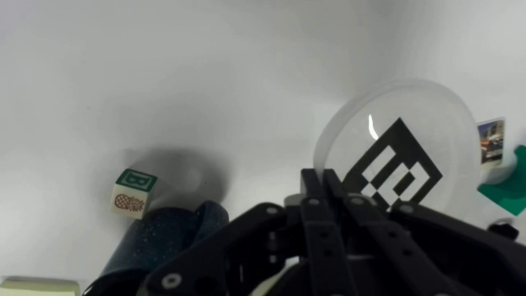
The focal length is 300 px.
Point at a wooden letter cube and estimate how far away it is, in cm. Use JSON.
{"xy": [131, 193], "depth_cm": 26.6}
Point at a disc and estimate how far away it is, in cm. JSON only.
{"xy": [435, 123], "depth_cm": 18.4}
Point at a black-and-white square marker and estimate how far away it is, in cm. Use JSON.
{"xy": [392, 168], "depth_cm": 18.7}
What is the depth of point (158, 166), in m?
0.289
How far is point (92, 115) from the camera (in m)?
0.265
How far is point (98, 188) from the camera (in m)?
0.295
